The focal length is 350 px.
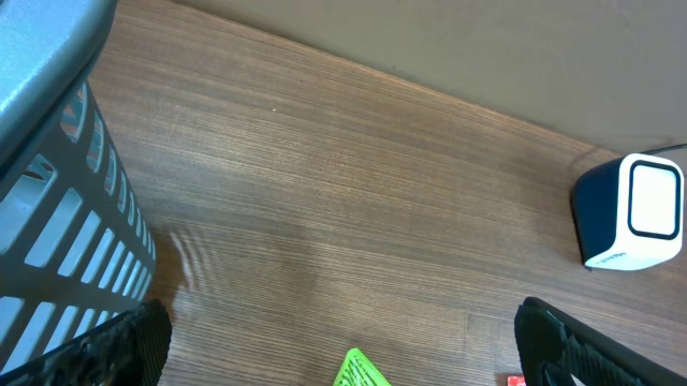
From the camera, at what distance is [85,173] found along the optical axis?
141 mm

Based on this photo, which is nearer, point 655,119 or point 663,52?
point 663,52

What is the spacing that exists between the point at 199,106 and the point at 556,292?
45.5 centimetres

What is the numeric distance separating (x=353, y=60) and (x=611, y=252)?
14.94 inches

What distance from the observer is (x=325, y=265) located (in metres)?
0.348

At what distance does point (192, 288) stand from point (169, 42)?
29.0 centimetres

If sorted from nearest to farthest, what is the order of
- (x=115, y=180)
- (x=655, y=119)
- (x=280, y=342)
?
(x=115, y=180) → (x=280, y=342) → (x=655, y=119)

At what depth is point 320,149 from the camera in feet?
1.302

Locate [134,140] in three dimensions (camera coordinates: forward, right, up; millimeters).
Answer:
(353, -213, 54)

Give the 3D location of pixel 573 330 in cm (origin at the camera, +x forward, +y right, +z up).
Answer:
(7.3, 4.9, -2.9)

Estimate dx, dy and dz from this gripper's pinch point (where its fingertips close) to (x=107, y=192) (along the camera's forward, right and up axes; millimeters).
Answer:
(74, -115, 34)

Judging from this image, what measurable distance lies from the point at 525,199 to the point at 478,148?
0.286 ft

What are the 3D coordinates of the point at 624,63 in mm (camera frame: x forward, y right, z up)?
(384, 312, 145)

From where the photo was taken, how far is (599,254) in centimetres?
39.1

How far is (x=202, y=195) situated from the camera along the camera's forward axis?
347 mm

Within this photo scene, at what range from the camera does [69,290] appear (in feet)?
0.491

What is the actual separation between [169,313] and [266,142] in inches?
7.64

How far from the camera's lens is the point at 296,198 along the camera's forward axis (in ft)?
1.208

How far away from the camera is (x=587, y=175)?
16.73 inches

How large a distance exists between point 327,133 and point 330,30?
0.433ft

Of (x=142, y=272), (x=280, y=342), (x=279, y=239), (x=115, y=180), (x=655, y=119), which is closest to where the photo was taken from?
(x=115, y=180)

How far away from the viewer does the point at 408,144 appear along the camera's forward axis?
427 mm

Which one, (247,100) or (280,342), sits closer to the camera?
(280,342)

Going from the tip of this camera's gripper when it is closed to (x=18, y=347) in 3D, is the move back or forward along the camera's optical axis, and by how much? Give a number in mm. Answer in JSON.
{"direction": "forward", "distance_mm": 26}

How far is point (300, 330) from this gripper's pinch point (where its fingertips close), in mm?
246

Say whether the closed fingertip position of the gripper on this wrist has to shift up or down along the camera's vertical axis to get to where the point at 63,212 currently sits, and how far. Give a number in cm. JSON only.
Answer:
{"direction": "up", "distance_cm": 2.6}
